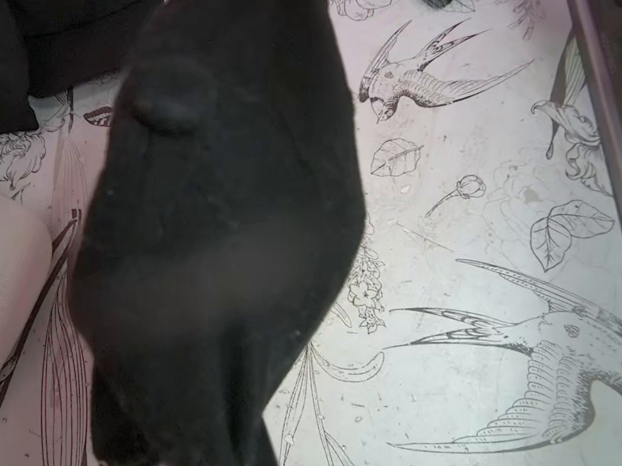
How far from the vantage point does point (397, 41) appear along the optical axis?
0.399 m

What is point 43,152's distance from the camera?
338 mm

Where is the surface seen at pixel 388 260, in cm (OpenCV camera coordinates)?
(5.5, 1.8, 31.6)

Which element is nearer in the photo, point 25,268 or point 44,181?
point 25,268

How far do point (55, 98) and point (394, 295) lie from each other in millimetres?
375

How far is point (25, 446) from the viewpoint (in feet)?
0.824

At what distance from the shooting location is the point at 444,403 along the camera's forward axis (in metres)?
0.283

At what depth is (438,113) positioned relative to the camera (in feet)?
1.209

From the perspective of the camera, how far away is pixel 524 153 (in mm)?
356

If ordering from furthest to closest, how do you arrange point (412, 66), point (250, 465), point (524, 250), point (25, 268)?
point (412, 66) → point (524, 250) → point (25, 268) → point (250, 465)

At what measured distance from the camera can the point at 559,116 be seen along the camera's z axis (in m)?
0.371

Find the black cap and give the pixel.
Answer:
(224, 199)

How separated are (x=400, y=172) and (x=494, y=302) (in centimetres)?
11.3

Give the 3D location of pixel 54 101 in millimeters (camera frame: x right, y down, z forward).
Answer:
(-271, -130, 361)

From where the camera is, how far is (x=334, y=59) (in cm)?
8.9

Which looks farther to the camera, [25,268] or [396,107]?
[396,107]

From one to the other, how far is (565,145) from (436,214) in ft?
0.399

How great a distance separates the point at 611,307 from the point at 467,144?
14.2 cm
